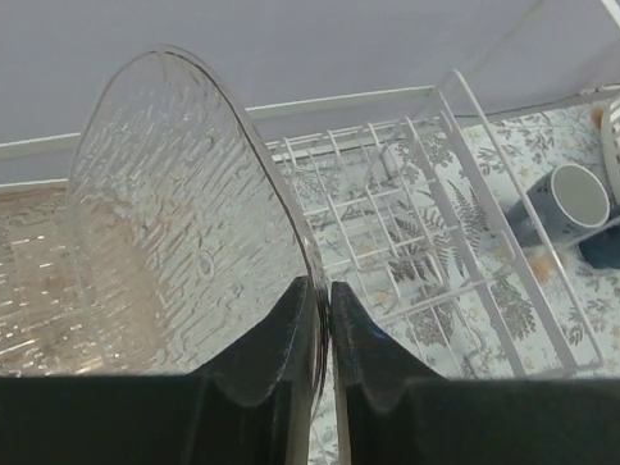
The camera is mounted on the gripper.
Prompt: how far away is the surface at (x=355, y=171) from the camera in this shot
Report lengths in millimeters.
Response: 507 mm, roughly.

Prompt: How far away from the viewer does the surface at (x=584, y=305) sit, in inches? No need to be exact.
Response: Depth: 21 in.

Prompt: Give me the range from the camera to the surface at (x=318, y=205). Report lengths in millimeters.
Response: Roughly 478 mm from the viewpoint.

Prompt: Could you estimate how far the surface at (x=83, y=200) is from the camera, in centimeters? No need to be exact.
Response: Approximately 27 cm.

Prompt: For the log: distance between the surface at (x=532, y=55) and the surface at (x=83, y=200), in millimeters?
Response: Estimated: 481 mm.

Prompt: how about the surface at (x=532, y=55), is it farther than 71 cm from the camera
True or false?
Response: False

